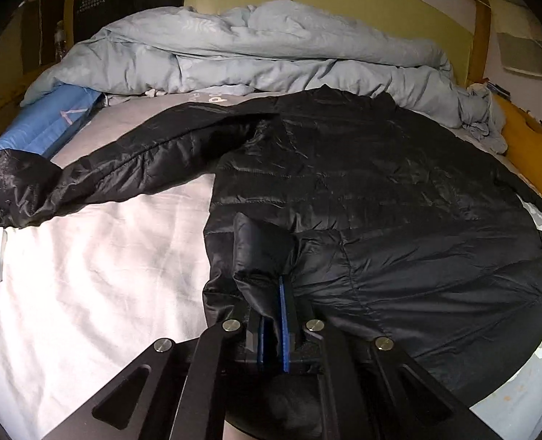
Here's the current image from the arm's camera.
delta depth the black puffer jacket at (364, 196) vs the bed at (91, 269)?
6.2 centimetres
Say whether the spot at pixel (82, 196) sits closer to the lens than the spot at pixel (438, 283) does.
No
Please identify which of the spot at pixel (402, 75) and the spot at pixel (276, 214) is nearest the camera.
The spot at pixel (276, 214)
What is the Euclidean distance between the bed at (91, 269) and the crumpled pale-blue duvet at (255, 52)?
52.1 centimetres
Hey, which is nearer the camera, the spot at pixel (113, 209) or the spot at pixel (416, 70)?
The spot at pixel (113, 209)
Am I right that the spot at pixel (250, 236) is closer to the camera than the crumpled pale-blue duvet at (255, 52), or not?
Yes
What distance separates the spot at pixel (402, 75) from the black puffer jacket at (364, 196)?
55.7 centimetres
